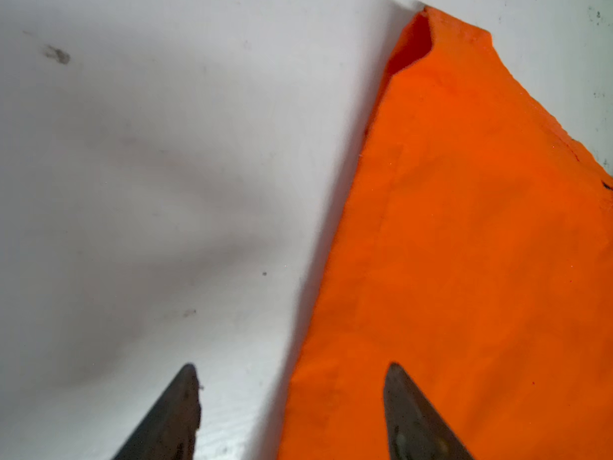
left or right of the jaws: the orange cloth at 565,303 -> Right.
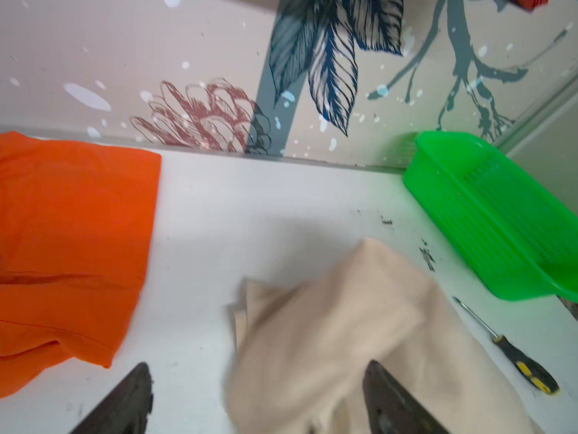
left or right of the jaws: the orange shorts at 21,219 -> Left.
